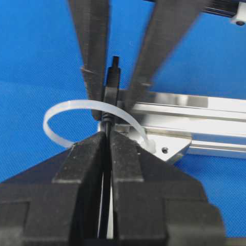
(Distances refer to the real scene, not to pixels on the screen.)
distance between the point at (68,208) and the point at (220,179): 160 mm.
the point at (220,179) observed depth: 213 mm.
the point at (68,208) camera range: 72 mm.
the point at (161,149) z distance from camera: 198 mm.
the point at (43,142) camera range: 222 mm.
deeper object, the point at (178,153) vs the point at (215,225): The point at (178,153).
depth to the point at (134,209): 74 mm.
